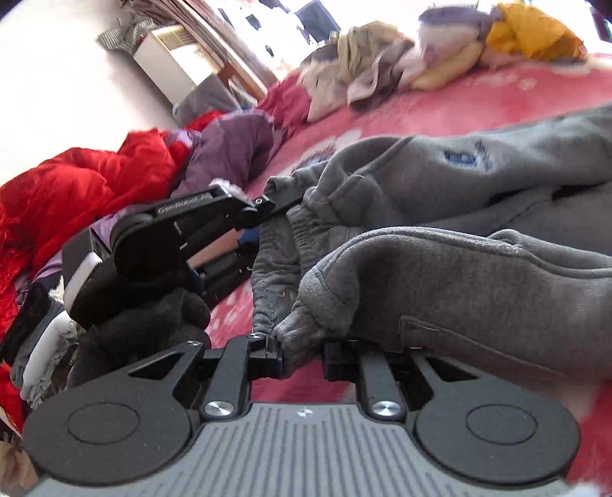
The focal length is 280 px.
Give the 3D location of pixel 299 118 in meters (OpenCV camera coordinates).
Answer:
(-0.013, -0.486, 0.902)

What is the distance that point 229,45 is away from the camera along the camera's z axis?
5.514 ft

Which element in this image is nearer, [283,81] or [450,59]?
[450,59]

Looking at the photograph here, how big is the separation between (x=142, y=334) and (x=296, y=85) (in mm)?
1014

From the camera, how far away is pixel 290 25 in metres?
2.279

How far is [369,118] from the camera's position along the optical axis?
552 mm

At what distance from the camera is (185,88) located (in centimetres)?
159.2

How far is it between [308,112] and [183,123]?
0.776m

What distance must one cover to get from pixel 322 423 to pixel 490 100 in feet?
1.506

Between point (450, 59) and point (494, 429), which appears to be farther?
point (450, 59)

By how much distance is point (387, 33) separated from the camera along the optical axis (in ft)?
2.083

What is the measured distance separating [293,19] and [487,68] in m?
2.841

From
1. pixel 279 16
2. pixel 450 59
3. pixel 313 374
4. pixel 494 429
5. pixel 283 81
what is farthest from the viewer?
pixel 279 16

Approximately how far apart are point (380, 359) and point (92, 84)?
86.11 inches

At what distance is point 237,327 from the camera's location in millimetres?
306

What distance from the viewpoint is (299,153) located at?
672 mm

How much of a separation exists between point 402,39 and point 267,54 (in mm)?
2659

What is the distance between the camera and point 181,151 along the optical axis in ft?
2.332

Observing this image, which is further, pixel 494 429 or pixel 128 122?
pixel 128 122

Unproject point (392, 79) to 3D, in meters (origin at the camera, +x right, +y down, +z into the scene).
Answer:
(0.211, -0.425, 0.550)

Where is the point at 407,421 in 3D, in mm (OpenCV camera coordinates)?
(24, 38, 55)

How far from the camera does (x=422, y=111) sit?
1.357ft

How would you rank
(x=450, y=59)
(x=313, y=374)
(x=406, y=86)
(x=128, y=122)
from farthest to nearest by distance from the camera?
(x=128, y=122) → (x=406, y=86) → (x=450, y=59) → (x=313, y=374)
